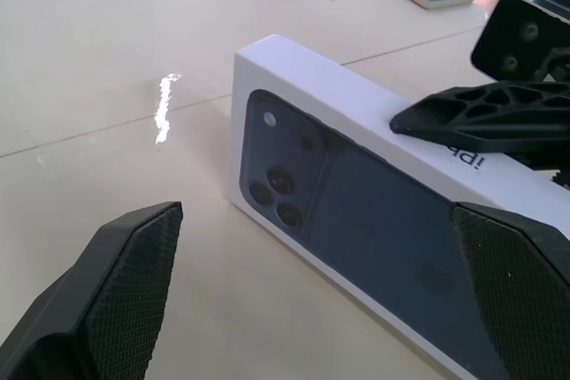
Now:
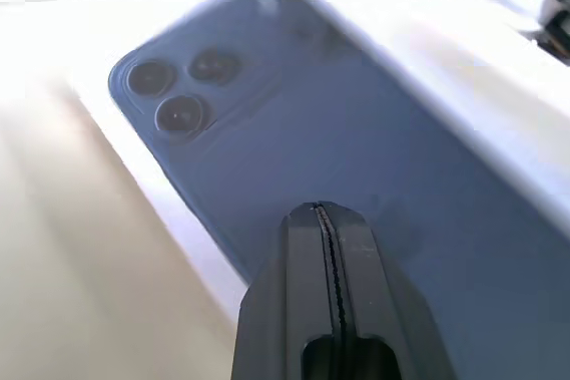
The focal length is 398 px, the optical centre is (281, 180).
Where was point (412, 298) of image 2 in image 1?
on the gripper
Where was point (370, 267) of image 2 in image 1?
on the gripper
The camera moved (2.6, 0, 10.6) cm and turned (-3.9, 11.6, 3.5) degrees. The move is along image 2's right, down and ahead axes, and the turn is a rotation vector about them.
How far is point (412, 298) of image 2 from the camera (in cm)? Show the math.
Match in image 1: it moves with the camera, so can't triangulate
Estimated depth ≈ 6.7 cm
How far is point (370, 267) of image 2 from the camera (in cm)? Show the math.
Match in image 1: it moves with the camera, so can't triangulate
Estimated depth ≈ 6.9 cm
